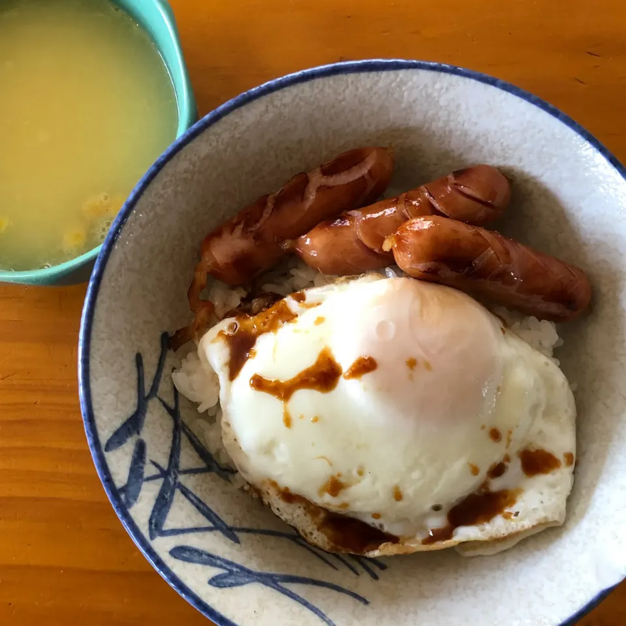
Question: What does the scored sausage at [283, 223] measure lengthwise? Answer in mm. Roughly is fine.
Answer: 93

Question: Planning a pinch grasp: is the fried egg narrower than the 100 millimeters finger gap?
Answer: Yes.

Question: How far into the scene is the fried egg, counting from the camera? Answer in mm. Roughly is fine.
Answer: 269

